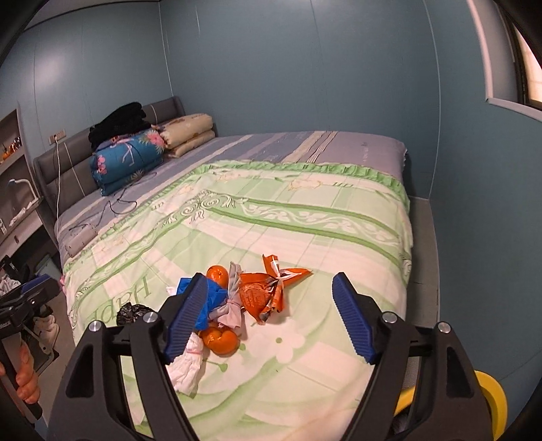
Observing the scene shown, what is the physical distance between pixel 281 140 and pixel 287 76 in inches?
22.78

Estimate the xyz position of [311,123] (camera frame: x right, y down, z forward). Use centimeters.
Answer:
(33.4, -77.9, 154.1)

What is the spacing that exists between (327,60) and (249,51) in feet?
2.333

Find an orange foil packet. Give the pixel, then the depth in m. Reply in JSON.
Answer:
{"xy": [263, 293], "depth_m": 0.302}

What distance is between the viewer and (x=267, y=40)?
124.2 centimetres

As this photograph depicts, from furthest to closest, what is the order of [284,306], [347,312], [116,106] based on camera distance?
[116,106] → [284,306] → [347,312]

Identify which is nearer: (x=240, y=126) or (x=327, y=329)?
(x=327, y=329)

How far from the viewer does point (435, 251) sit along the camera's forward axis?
919mm

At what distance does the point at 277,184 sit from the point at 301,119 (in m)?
1.137

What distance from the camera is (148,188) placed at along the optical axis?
3.764 feet

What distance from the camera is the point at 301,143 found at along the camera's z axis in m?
1.287

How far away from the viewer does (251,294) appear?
29.2 cm

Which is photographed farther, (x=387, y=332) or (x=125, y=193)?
(x=125, y=193)

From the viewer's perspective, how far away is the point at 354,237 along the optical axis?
0.410 m

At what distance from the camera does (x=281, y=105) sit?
156.9 cm

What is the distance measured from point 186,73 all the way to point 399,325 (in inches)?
103.69

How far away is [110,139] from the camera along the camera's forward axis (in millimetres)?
1165

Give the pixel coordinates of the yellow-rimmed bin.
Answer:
(491, 397)

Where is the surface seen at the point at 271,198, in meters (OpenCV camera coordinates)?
(0.002, -0.066, 0.636)
